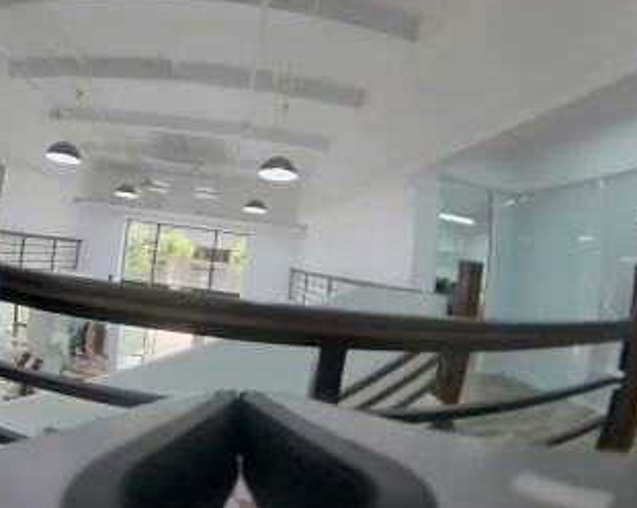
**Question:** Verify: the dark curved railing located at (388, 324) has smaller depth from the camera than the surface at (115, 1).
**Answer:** yes

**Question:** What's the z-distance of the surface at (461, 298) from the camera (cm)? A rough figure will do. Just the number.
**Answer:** 243

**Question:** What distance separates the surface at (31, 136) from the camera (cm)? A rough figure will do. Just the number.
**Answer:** 357

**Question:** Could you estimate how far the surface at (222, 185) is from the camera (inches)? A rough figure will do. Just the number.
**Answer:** 257

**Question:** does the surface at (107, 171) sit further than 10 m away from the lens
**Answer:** no

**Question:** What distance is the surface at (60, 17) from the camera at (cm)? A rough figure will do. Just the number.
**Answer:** 217

